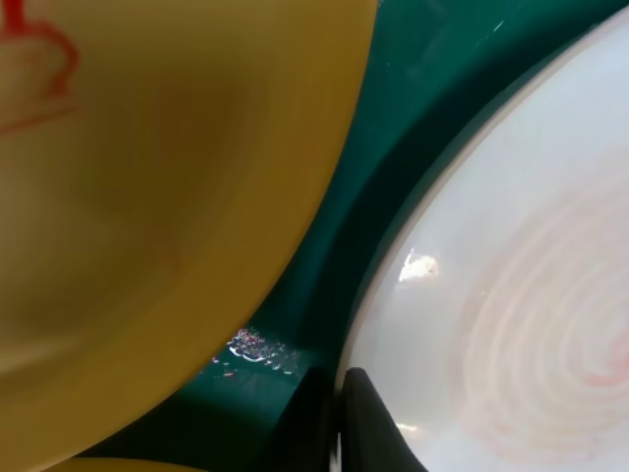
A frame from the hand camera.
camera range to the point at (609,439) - 134 mm
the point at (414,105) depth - 87 mm
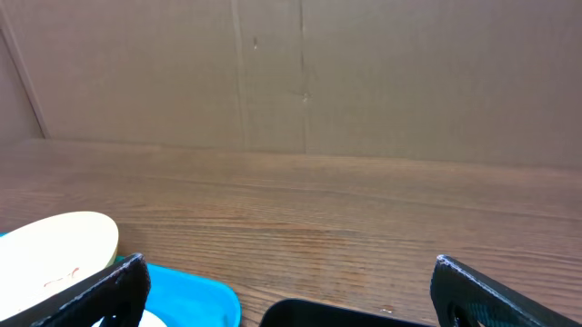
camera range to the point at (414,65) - 534 mm
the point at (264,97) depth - 641 mm
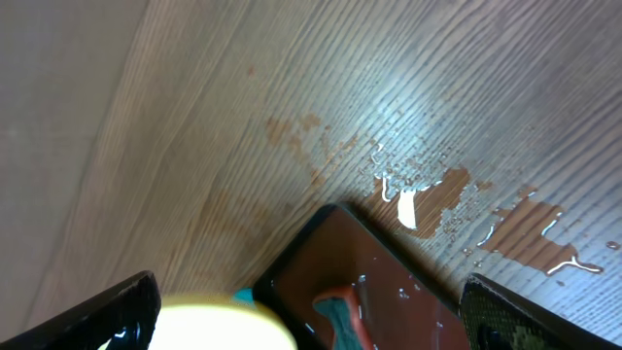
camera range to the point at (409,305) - 360 mm
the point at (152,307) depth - 92 mm
